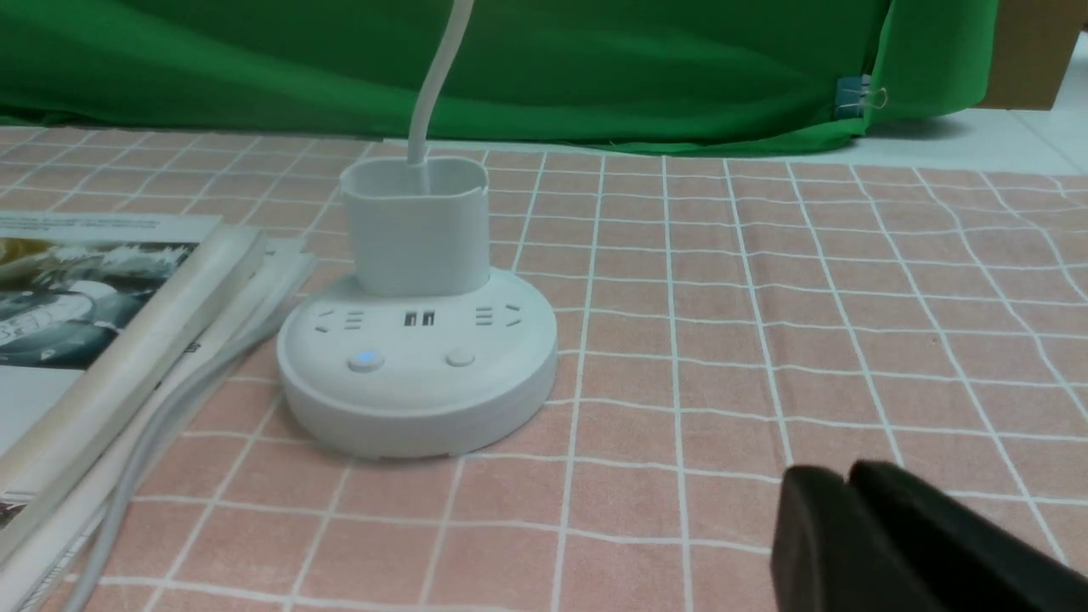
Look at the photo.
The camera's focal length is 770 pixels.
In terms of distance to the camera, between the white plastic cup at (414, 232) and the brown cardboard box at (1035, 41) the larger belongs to the brown cardboard box.
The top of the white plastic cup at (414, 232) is 85 millimeters above the table.
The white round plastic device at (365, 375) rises 30 millimeters from the table.
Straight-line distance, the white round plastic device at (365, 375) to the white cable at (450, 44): 154 millimeters.
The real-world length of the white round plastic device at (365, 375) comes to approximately 125 millimeters.
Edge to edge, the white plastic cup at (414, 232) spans 68 millimeters.
